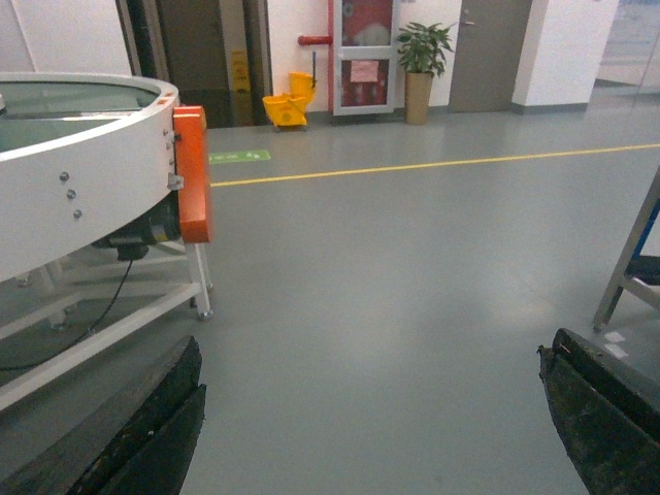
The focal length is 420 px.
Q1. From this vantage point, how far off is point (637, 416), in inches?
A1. 2.9 inches

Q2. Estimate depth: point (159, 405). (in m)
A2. 0.078 meters

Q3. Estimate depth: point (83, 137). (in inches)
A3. 36.0 inches

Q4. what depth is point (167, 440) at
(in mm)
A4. 83 millimeters

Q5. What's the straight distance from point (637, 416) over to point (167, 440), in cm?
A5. 8.9 centimeters

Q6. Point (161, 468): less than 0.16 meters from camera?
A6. yes

